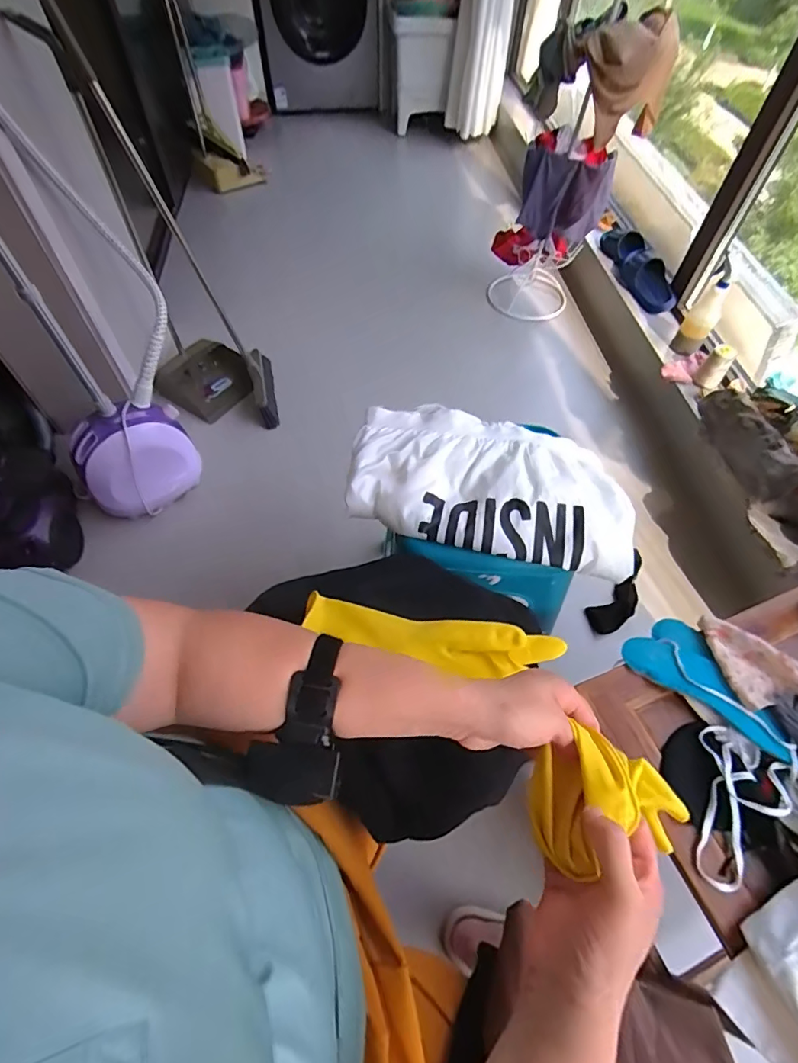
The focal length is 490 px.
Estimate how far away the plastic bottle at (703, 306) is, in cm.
131.2
